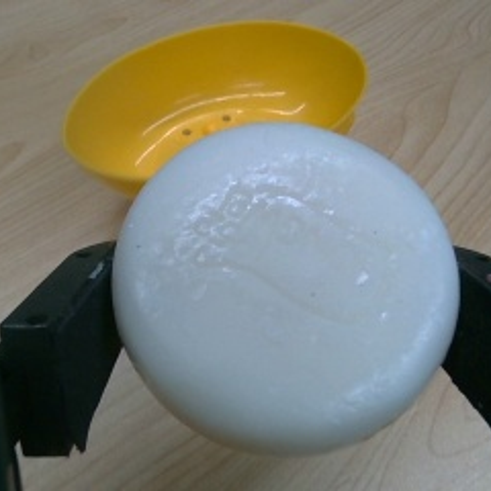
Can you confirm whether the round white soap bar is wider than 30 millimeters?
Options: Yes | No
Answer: Yes
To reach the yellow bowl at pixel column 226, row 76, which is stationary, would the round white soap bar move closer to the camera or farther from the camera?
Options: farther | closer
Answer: farther
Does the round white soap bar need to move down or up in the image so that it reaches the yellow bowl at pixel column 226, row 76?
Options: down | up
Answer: up
